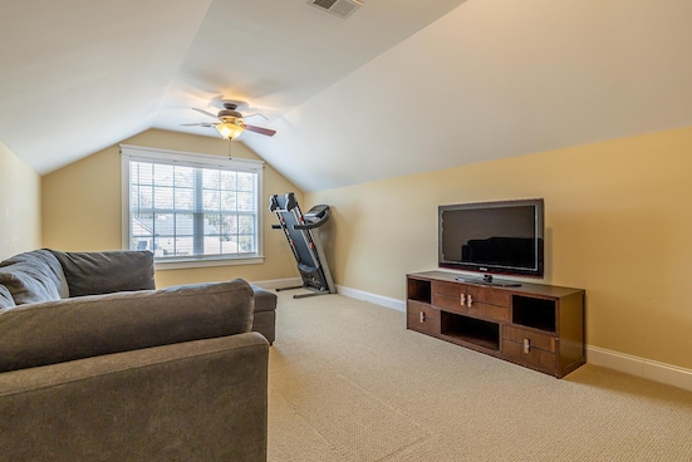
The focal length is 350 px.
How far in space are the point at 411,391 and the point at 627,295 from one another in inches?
73.0

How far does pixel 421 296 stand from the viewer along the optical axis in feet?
12.8

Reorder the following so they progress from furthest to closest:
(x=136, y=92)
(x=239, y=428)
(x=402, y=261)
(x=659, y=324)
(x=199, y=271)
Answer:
(x=199, y=271), (x=402, y=261), (x=136, y=92), (x=659, y=324), (x=239, y=428)

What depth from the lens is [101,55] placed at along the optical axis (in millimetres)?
2073

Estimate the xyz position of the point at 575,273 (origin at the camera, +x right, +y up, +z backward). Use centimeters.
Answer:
(197, -36, -299)

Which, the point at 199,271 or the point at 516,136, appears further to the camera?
the point at 199,271

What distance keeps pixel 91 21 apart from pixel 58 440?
5.93 feet

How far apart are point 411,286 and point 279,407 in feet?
6.95

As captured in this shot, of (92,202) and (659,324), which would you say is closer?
(659,324)

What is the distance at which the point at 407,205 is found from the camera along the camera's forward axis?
464cm

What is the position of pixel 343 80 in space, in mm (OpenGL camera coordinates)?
(-25, 1503, -3497)

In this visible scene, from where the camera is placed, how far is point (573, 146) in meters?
3.00

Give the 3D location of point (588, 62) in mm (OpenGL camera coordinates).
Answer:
(1609, 1121, -2315)

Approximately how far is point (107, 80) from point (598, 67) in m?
3.39

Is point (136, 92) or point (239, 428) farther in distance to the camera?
point (136, 92)

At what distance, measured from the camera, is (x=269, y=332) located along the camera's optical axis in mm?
3232

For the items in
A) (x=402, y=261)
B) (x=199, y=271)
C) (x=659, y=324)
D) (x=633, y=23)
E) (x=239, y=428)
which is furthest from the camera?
(x=199, y=271)

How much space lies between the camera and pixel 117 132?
4305 mm

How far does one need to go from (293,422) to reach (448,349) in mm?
1732

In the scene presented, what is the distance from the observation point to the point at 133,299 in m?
1.12

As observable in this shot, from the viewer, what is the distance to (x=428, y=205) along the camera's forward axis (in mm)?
4342

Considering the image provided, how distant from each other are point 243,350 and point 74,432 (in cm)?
46

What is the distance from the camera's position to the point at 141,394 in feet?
3.25
